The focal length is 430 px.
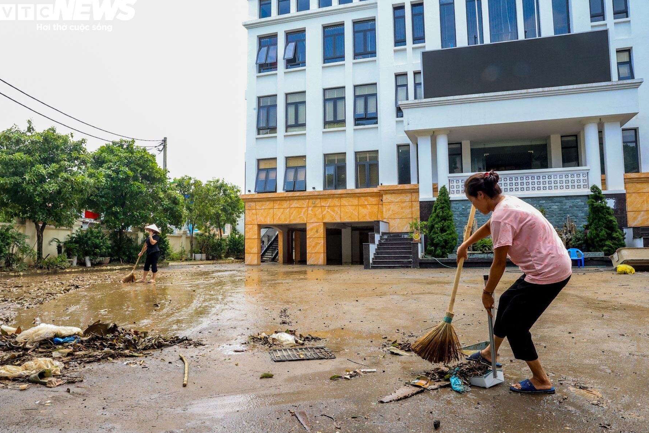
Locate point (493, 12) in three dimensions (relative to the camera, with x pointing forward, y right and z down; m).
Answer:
(20.69, 8.16, -9.84)

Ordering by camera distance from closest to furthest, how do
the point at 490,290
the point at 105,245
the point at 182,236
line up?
the point at 490,290, the point at 105,245, the point at 182,236

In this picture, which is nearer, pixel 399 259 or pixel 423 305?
pixel 423 305

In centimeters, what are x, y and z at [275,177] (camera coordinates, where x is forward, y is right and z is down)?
(2345, -267, -212)

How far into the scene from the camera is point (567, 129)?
18.6 m

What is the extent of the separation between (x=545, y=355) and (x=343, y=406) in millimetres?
2296

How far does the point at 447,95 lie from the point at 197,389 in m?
17.9

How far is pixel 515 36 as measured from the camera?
20295 mm

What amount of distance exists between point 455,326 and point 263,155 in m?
19.6

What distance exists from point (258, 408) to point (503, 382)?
1.91m

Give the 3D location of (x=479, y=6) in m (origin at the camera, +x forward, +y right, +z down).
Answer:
(20.76, 7.50, -10.15)

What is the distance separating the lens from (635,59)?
18.9 meters

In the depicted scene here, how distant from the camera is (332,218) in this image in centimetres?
2202

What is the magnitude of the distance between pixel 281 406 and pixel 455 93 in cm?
1803

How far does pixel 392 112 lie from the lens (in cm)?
2154

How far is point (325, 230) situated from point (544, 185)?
10.8 m

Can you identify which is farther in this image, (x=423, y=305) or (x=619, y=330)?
(x=423, y=305)

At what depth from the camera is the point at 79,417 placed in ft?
9.67

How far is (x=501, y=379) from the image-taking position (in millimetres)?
3366

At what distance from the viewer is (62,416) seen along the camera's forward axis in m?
2.97

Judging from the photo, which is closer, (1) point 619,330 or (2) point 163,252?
(1) point 619,330

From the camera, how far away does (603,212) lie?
1520 centimetres

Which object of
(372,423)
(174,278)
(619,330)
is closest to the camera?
(372,423)
